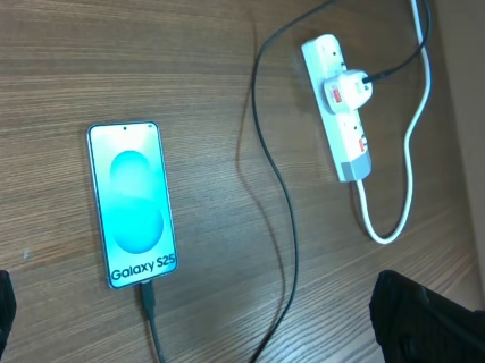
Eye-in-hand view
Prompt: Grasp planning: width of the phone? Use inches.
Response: 2.7 in

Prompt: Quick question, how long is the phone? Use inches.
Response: 5.7 in

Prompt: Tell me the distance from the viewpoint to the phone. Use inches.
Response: 13.2 in

